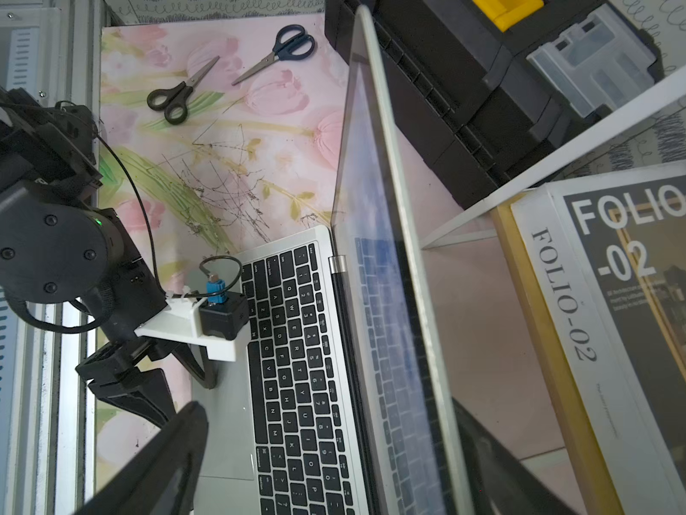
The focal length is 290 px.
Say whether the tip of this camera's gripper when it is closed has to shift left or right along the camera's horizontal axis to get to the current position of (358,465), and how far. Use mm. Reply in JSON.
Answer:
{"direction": "right", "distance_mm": 20}

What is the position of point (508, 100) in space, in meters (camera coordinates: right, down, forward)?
(0.172, -0.154, 0.317)

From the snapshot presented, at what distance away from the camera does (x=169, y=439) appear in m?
0.073

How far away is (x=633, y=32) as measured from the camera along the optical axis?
0.335 m

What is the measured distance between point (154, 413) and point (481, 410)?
0.387 m

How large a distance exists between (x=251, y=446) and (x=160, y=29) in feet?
1.969

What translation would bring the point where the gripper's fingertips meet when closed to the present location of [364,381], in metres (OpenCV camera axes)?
(0.026, 0.054, 0.166)

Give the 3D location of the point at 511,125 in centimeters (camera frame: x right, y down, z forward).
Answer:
(18.0, -13.4, 32.7)

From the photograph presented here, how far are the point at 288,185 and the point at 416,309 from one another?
378 mm

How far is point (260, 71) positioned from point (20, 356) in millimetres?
494

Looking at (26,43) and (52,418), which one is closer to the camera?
(52,418)

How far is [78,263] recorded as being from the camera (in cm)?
16.9

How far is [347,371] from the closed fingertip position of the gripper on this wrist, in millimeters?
177

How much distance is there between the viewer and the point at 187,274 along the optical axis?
1.220 ft

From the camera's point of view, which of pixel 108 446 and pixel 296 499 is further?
pixel 108 446

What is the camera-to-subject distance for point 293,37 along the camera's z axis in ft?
1.569

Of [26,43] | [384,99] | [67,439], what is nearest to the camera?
[384,99]

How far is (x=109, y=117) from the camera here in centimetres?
40.2

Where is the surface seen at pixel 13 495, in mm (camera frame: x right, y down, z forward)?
(-358, 241, 286)

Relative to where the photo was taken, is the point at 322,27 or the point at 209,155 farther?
the point at 322,27

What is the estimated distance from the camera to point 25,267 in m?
0.158

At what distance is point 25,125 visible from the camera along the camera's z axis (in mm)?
186

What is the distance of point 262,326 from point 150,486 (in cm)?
24.6

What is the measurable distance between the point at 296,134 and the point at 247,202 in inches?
5.13

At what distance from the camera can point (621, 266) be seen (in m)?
0.241

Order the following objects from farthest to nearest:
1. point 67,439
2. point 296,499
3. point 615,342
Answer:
point 67,439, point 296,499, point 615,342

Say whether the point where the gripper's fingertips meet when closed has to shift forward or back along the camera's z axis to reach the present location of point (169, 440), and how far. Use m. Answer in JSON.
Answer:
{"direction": "back", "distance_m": 0.024}
